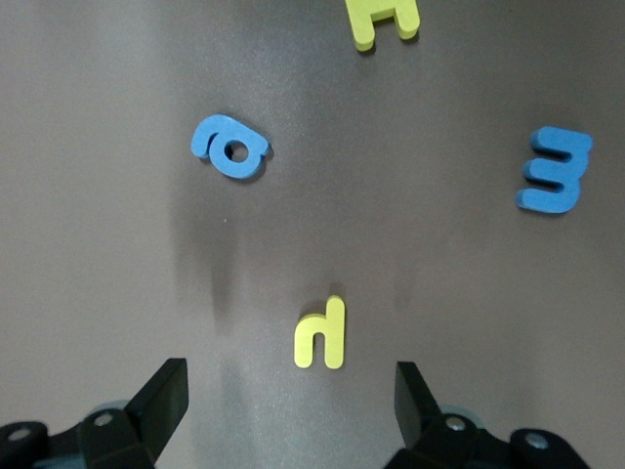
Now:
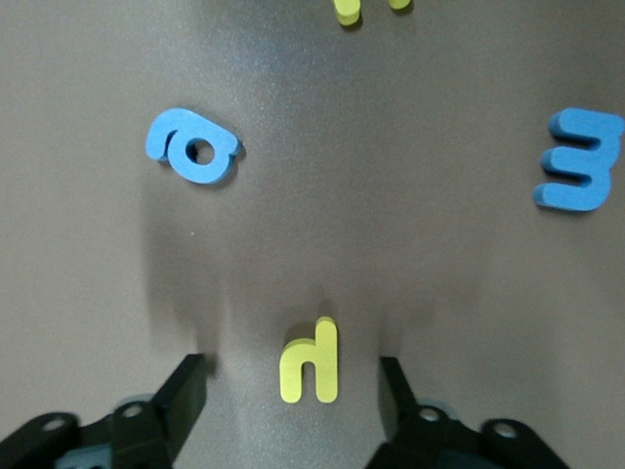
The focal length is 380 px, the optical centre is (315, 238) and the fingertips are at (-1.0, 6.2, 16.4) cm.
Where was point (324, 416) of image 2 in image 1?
[331, 382]
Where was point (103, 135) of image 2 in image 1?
[154, 134]
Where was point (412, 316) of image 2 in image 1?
[409, 298]
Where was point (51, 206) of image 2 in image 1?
[106, 193]
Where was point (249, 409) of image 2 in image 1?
[266, 374]
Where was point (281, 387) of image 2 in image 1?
[295, 354]
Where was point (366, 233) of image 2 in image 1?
[373, 225]
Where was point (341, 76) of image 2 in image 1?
[356, 93]
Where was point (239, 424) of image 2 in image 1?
[257, 386]
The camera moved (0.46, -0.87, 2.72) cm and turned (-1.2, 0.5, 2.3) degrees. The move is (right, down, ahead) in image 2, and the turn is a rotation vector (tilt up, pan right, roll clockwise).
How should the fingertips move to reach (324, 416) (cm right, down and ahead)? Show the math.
In image 1: (331, 382)
Lens distortion: small
Corrected for the turn = (331, 382) rotated by (1.2, -0.5, -2.3) degrees = (333, 372)
Disparity in y = 372 − 416 = -44 px
Pixels from centre = 372 − 238 = 134 px
Depth = (focal length × move down − pixels from centre × move ahead) ÷ disparity = (380 × (-0.87) − 134 × 2.72) ÷ (-44) = (-330.6 − 364.48) ÷ (-44) = -695.08 ÷ (-44) = 15.8 cm
Right of the camera = (x − centre x) × depth ÷ focal length = (324 − 315) × 15.8 ÷ 380 = 0.4 cm
Down from the camera = (y − centre y) × depth ÷ focal length = (416 − 238) × 15.8 ÷ 380 = 7.4 cm
Offset = (right, down, depth) − fingertips = (0.4, 7.4, 15.8) − (-1.0, 6.2, 16.4) = (1.4, 1.2, -0.6) cm
Would the fingertips close on that exact spot? maybe
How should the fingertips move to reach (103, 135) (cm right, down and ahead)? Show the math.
In image 1: (154, 134)
Lens distortion: small
Corrected for the turn = (154, 134) rotated by (1.2, -0.5, -2.3) degrees = (145, 132)
Disparity in x = 145 − 103 = 42 px
Pixels from centre = 145 − 315 = -170 px
Depth = (focal length × move right − pixels from centre × move ahead) ÷ disparity = (380 × 0.46 − (-170) × 2.72) ÷ 42 = (174.8 − (-462.4)) ÷ 42 = 637.2 ÷ 42 = 15.2 cm
Right of the camera = (x − centre x) × depth ÷ focal length = (103 − 315) × 15.2 ÷ 380 = -8.5 cm
Down from the camera = (y − centre y) × depth ÷ focal length = (135 − 238) × 15.2 ÷ 380 = -4.1 cm
Offset = (right, down, depth) − fingertips = (-8.5, -4.1, 15.2) − (-1.0, 6.2, 16.4) = (-7.5, -10.3, -1.2) cm
Would the fingertips close on that exact spot? no
